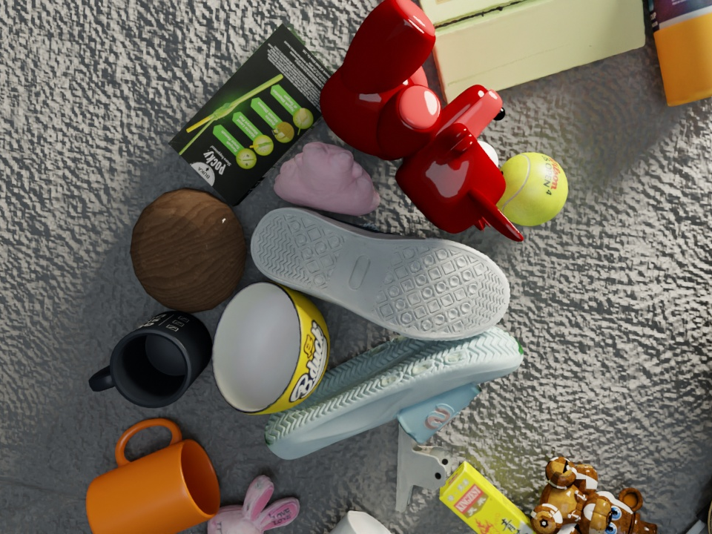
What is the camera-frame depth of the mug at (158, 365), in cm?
62.6
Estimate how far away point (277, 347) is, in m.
0.587
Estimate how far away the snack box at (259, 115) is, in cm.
61.8
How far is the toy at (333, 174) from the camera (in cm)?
59.6
